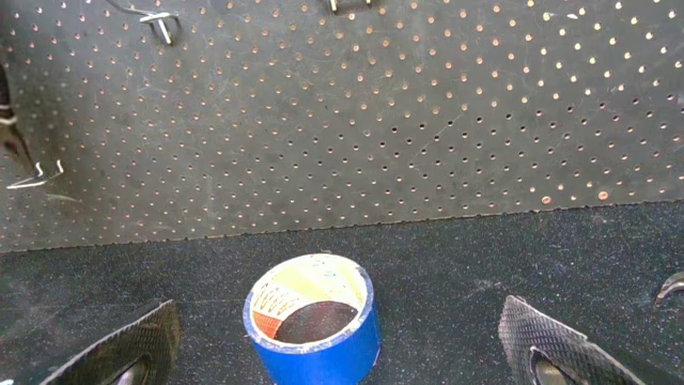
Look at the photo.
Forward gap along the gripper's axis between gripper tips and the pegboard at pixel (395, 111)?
24.9 centimetres.
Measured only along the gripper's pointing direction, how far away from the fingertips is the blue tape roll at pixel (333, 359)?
6.9 centimetres.
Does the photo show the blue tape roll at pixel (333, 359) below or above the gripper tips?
Below.
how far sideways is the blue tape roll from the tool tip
Left 0.5 centimetres.
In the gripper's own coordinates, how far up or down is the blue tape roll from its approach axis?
Down 11.8 centimetres.
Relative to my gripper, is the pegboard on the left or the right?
Right.
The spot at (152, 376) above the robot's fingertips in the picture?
No.
